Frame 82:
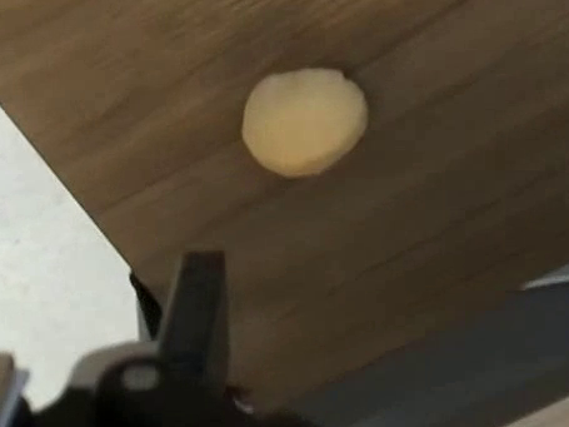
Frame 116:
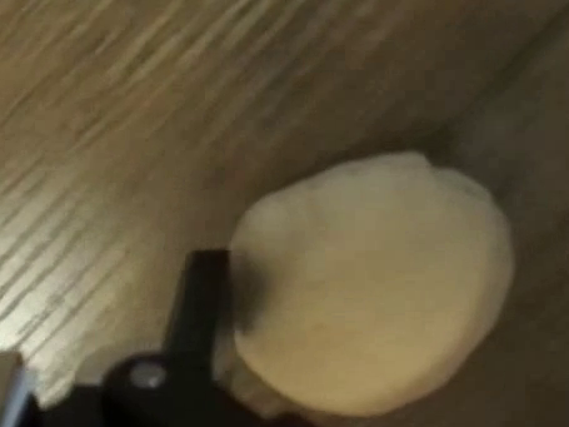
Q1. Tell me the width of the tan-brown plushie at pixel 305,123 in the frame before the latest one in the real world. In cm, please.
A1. 5.2 cm

